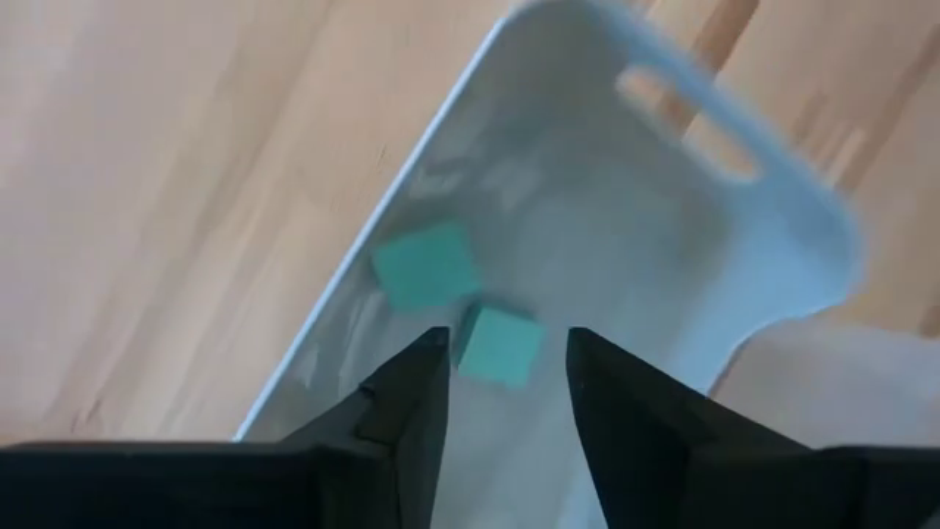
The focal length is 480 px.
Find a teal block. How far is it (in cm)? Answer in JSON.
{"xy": [422, 263], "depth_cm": 18.4}
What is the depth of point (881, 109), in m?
0.23
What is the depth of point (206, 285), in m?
0.18
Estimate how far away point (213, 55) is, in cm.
16.7
